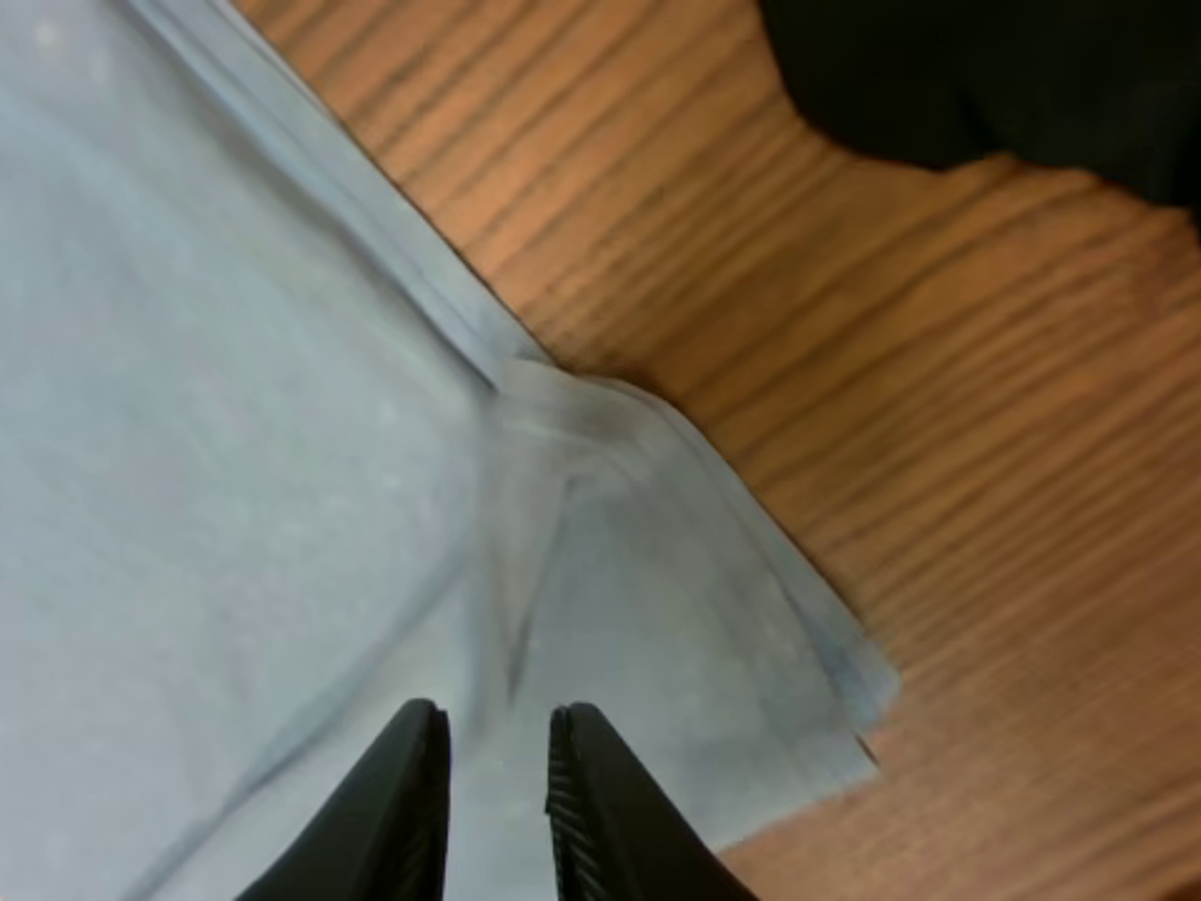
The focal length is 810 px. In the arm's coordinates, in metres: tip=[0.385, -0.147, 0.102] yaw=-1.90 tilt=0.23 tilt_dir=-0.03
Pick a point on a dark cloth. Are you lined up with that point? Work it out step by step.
Dark cloth: pixel (1134, 88)
Where the gripper would land: (529, 499)
Gap right in the image ~ 0.119 m
Gap up in the image ~ 0.090 m
Image right, in the arm's axes = (cos(yaw), sin(yaw)) = (cos(-1.90), sin(-1.90)) = (-0.323, -0.946)
Image up, in the arm's axes = (-sin(yaw), cos(yaw)) = (0.946, -0.323)
Move = gap right * image right + gap up * image up = 0.119 * (-0.323, -0.946) + 0.090 * (0.946, -0.323) = (0.047, -0.142) m
Target = tip + move = (0.385, -0.147) + (0.047, -0.142) = (0.432, -0.289) m
Distance to move = sqrt(0.047**2 + (-0.142)**2) = 0.150 m
Lined up (within 0.02 m)? 0.150 >= 0.02, so no
